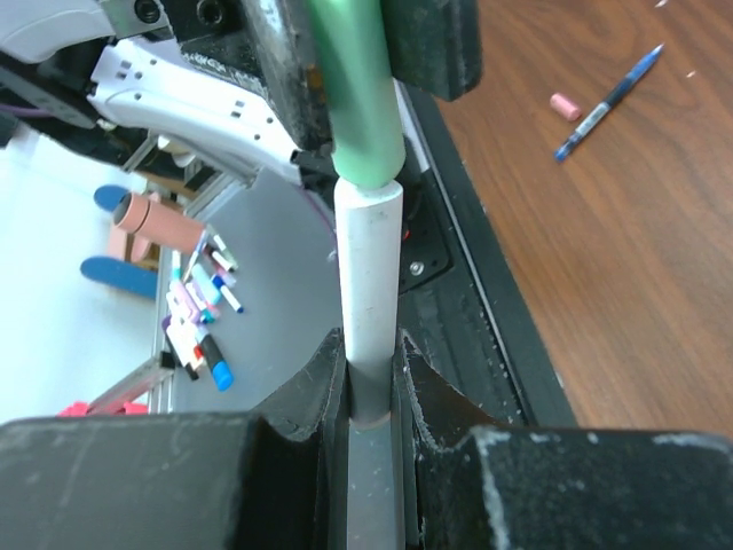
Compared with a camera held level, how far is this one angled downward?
44 degrees.
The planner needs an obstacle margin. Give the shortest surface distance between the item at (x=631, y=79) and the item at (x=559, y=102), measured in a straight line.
1.4 centimetres.
